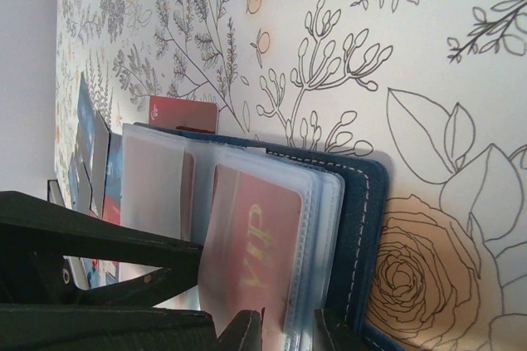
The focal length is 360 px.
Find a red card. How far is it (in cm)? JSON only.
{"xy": [174, 113], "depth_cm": 18.2}
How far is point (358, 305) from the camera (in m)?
0.09
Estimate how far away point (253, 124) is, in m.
0.13
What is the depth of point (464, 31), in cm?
7.0
